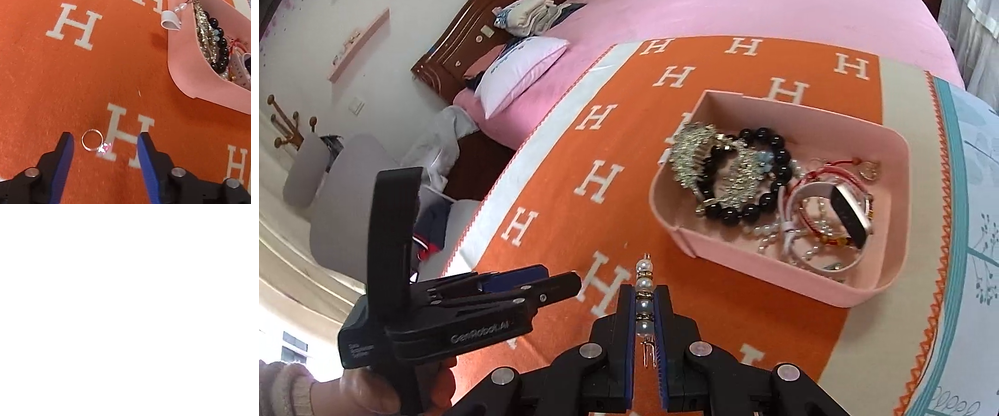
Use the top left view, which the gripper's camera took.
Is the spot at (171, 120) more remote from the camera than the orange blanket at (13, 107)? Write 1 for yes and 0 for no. 1
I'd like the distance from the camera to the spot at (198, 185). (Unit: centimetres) 7.3 cm.
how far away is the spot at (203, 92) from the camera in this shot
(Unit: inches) 6.9 in.
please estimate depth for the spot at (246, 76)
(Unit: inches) 7.4 in.
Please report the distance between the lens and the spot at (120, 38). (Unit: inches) 7.1 in.
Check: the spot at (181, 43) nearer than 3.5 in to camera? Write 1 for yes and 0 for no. 0
